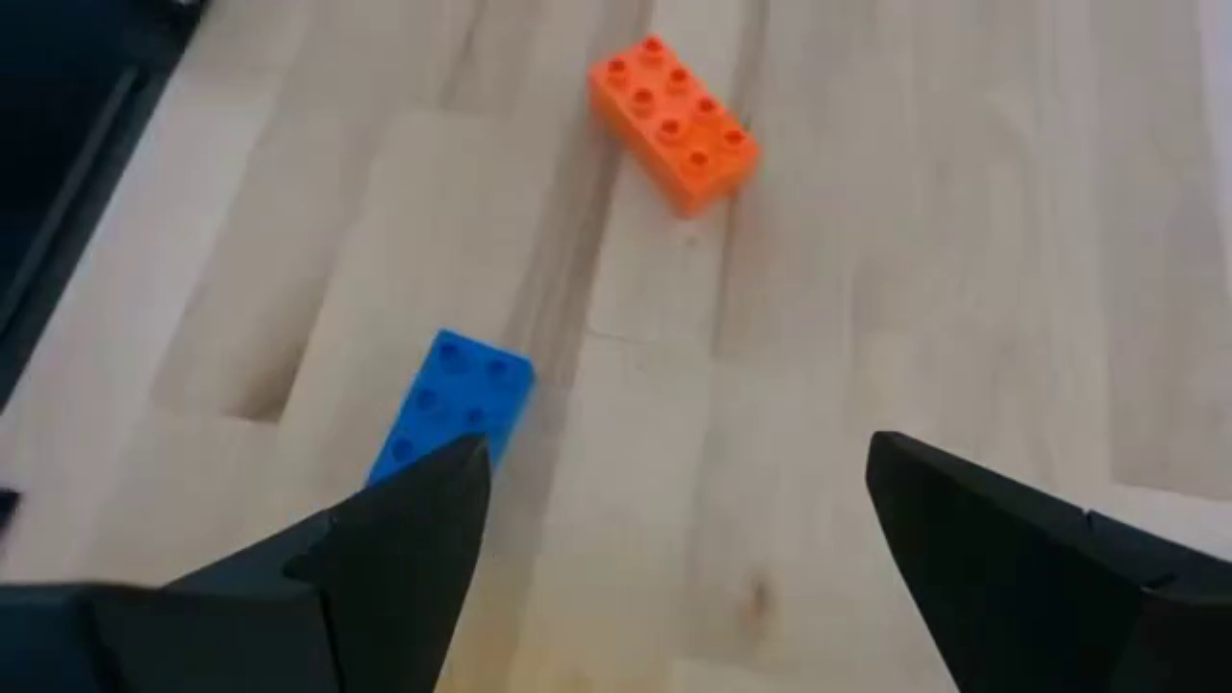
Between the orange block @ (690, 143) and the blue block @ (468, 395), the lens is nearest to the blue block.
